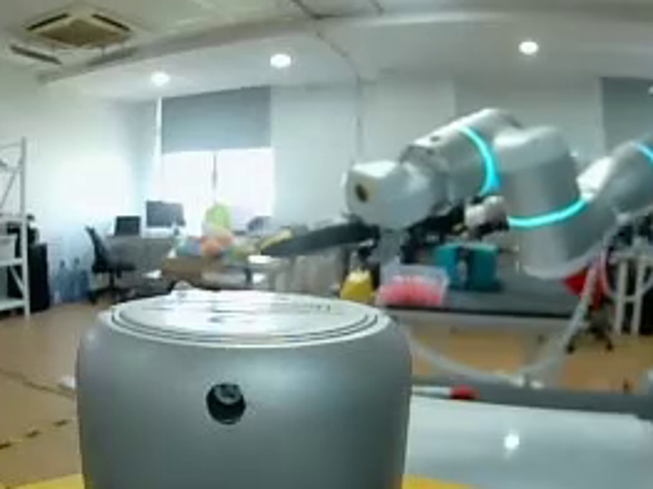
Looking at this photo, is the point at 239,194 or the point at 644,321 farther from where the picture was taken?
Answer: the point at 239,194
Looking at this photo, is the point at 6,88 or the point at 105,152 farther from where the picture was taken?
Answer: the point at 105,152
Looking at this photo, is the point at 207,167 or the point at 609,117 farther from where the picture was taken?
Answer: the point at 207,167
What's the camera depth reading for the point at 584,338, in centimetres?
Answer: 411 cm
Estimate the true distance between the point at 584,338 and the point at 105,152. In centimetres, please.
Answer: 522 cm
